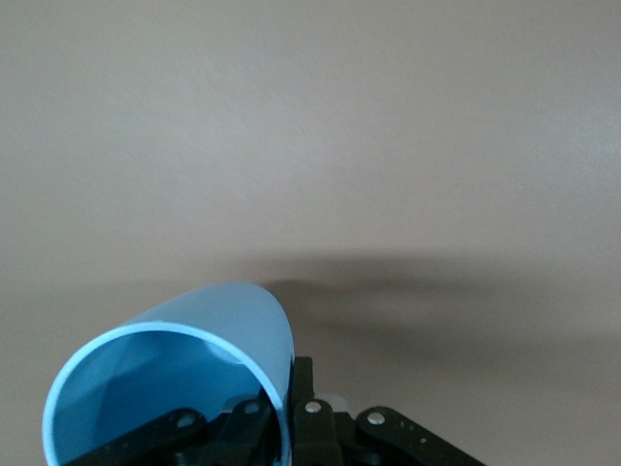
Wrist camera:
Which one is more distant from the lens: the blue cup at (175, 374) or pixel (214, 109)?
pixel (214, 109)
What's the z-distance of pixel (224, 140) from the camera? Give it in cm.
25.5
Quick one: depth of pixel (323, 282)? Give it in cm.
27.2
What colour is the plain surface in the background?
It is a greyish beige.
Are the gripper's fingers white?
No, they're black.
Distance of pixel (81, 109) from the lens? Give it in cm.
24.9
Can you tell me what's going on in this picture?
A black robot gripper is holding a tilted blue cup by its side, with a plain pale surface behind it and a soft shadow to the right.
